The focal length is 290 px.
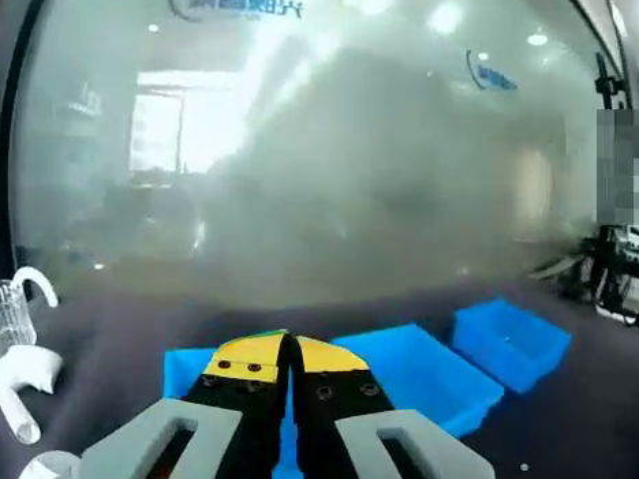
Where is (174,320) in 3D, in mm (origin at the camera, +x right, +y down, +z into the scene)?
(-215, 127, 387)

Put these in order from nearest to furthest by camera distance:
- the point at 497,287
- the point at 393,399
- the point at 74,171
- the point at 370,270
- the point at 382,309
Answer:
the point at 393,399, the point at 74,171, the point at 382,309, the point at 370,270, the point at 497,287

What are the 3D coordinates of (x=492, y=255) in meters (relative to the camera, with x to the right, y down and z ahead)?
(0.475, 0.056, 0.695)

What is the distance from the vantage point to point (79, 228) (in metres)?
0.356

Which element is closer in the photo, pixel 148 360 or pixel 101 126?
pixel 148 360

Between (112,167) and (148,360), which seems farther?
(112,167)

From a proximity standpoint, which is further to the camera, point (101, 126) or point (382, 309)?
point (382, 309)

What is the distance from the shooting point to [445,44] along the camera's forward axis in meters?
0.498

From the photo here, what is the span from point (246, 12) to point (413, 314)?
23.40 inches

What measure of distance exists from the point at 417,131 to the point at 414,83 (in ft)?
0.322

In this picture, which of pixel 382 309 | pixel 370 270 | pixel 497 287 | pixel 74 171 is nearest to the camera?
pixel 74 171

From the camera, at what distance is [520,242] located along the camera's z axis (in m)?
0.745

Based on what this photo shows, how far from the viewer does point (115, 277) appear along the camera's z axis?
1.307ft

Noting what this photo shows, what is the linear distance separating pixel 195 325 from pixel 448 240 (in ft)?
1.765

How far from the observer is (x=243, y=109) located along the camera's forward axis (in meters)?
0.404

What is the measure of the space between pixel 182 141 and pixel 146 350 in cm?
30.5

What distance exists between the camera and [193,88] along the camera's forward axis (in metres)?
0.368

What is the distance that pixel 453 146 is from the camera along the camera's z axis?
0.560 meters

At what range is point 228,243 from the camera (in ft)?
1.480

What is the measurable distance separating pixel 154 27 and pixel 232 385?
50.6 cm

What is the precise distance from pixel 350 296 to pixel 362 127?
0.316m

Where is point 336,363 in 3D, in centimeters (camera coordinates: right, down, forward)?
(0.6, 4.0, 8.7)

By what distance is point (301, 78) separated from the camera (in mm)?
420
